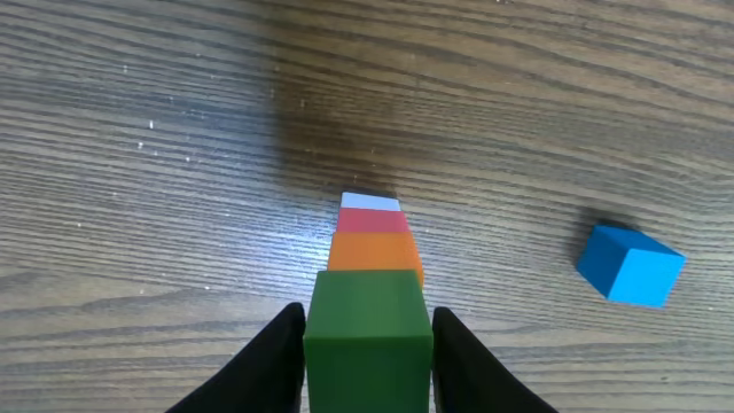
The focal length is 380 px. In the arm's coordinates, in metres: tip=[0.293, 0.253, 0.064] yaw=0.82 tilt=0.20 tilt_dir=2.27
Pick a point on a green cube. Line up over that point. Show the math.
Green cube: pixel (367, 312)
Spot straight below the gripper: (366, 325)
Gap right in the picture ≈ 0.000 m
Gap up in the picture ≈ 0.012 m
Picture right, in the arm's axes = (cos(yaw), sin(yaw)) = (cos(0.82), sin(0.82)) = (0.682, 0.731)
Picture up, in the arm's axes = (-sin(yaw), cos(yaw)) = (-0.731, 0.682)
Move = gap right · picture right + gap up · picture up = 0.000 · (0.682, 0.731) + 0.012 · (-0.731, 0.682) = (-0.009, 0.008) m
New position = tip + move = (0.293, 0.253) + (-0.009, 0.008) = (0.284, 0.261) m
Distance to move = √((-0.009)² + 0.008²) = 0.012 m
Lined up before moving (within 0.02 m)? 0.012 < 0.02, so yes
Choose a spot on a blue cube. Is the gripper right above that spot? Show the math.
Blue cube: pixel (630, 266)
Spot straight below the gripper: (366, 325)
Gap right in the picture ≈ 0.114 m
Gap up in the picture ≈ -0.009 m (measured in the arm's xy plane; from this camera angle, the point appears above the landing spot)
Picture right, in the arm's axes = (cos(yaw), sin(yaw)) = (cos(0.82), sin(0.82)) = (0.682, 0.731)
Picture up, in the arm's axes = (-sin(yaw), cos(yaw)) = (-0.731, 0.682)
Move = gap right · picture right + gap up · picture up = 0.114 · (0.682, 0.731) + (-0.009) · (-0.731, 0.682) = (0.084, 0.077) m
New position = tip + move = (0.293, 0.253) + (0.084, 0.077) = (0.377, 0.330) m
Distance to move = √(0.084² + 0.077²) = 0.114 m
Lined up (within 0.02 m)? 0.114 ≥ 0.02, so no
